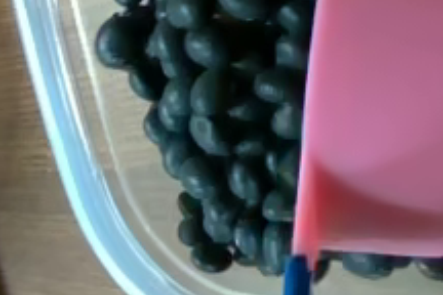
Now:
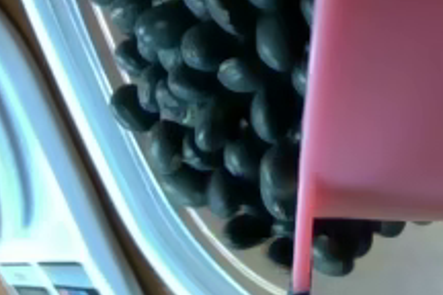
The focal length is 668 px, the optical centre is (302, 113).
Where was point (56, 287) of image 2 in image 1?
out of view
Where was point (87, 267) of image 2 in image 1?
out of view
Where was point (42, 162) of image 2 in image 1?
out of view
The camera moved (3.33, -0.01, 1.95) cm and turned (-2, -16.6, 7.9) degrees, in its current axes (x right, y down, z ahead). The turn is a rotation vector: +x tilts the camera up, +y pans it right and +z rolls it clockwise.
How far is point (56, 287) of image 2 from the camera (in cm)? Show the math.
Match in image 1: out of view, so can't triangulate
Depth ≈ 35.4 cm
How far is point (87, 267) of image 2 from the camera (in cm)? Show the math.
Match in image 1: out of view, so can't triangulate
Depth ≈ 30.8 cm
